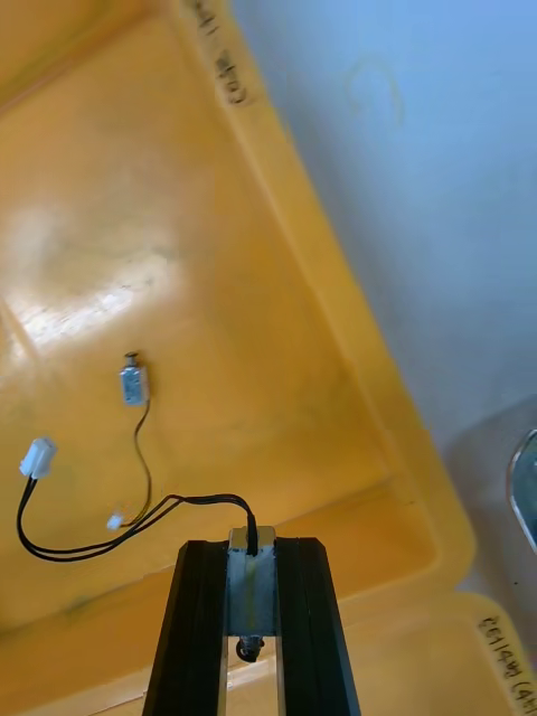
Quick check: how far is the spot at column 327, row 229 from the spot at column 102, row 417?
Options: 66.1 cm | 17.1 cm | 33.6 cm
17.1 cm

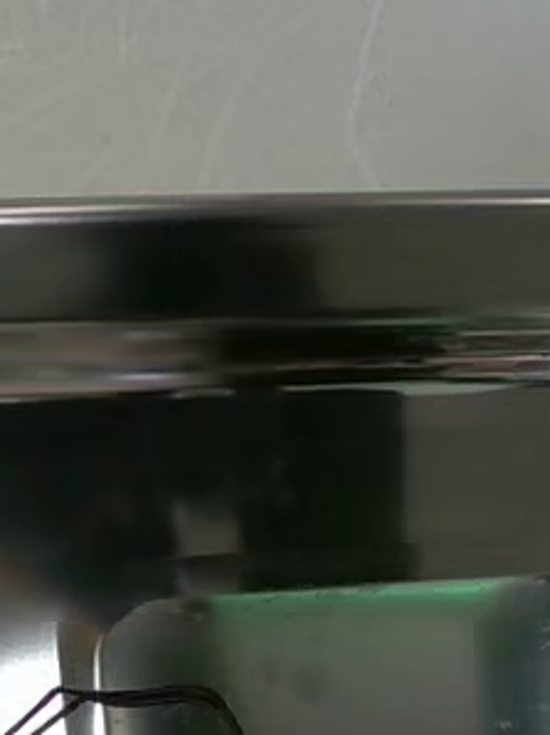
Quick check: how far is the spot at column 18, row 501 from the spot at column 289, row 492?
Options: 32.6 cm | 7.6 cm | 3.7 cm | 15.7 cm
3.7 cm

